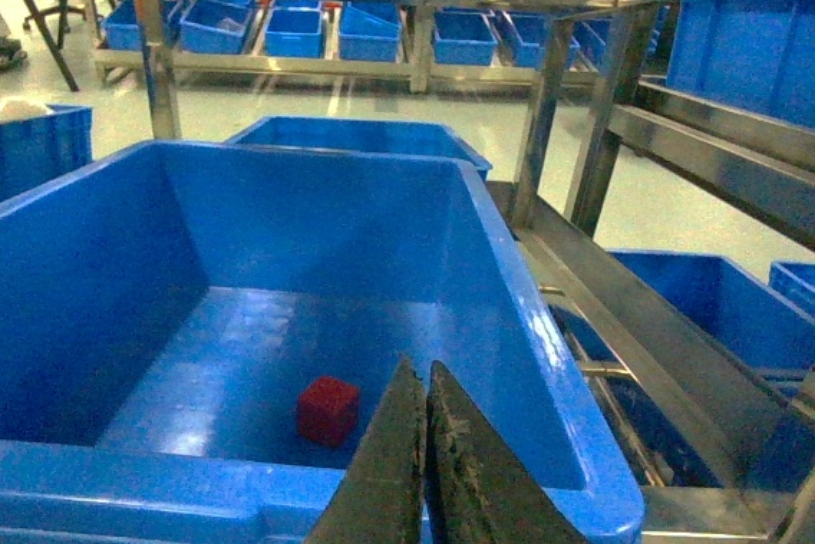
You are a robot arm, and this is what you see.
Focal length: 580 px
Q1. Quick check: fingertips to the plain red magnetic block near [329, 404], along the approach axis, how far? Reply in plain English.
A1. Measured along the approach axis, the fingertips are short of the plain red magnetic block near [329, 404] by 23.2cm.

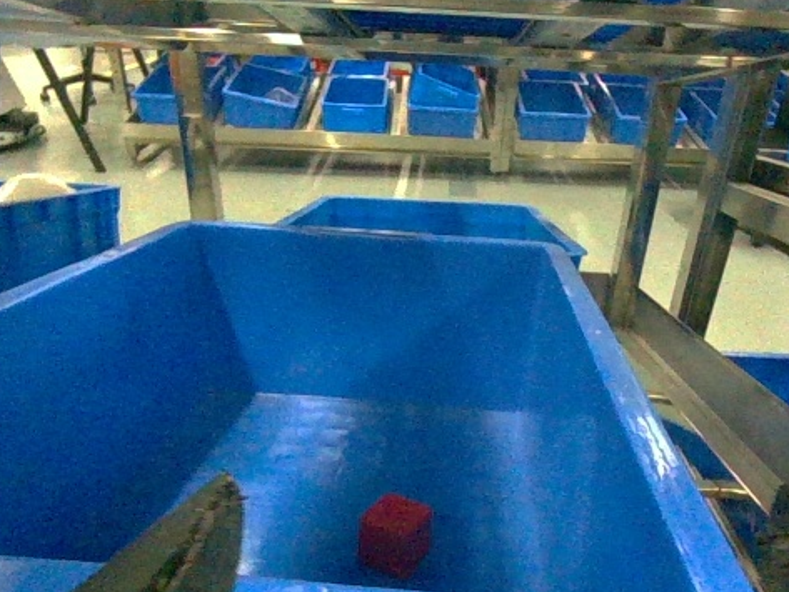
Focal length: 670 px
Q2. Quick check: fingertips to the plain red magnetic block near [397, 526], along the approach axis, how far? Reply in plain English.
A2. Measured along the approach axis, the fingertips are short of the plain red magnetic block near [397, 526] by 22.8cm.

